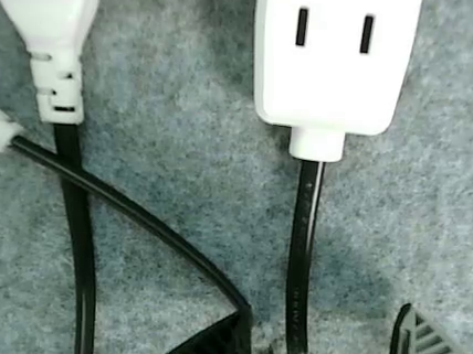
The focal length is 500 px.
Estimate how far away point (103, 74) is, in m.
0.119
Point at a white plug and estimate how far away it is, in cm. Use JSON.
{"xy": [332, 45], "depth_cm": 9.5}
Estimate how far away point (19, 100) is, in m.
0.122
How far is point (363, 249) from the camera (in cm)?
12.6
